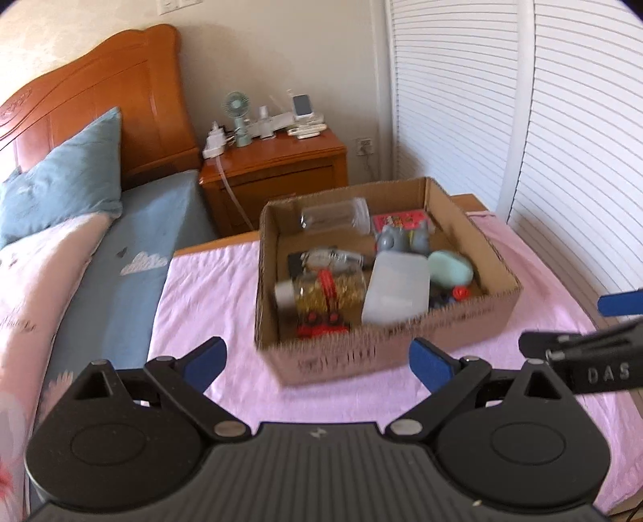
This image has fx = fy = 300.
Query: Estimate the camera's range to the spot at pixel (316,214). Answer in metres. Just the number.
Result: 0.401
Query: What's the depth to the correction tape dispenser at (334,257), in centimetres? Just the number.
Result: 36.6
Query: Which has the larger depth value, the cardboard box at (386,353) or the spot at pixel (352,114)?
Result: spot at pixel (352,114)
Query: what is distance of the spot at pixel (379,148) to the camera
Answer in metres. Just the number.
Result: 1.334
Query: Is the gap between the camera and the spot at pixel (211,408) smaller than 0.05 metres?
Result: No.
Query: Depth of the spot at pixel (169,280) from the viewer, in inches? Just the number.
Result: 16.9
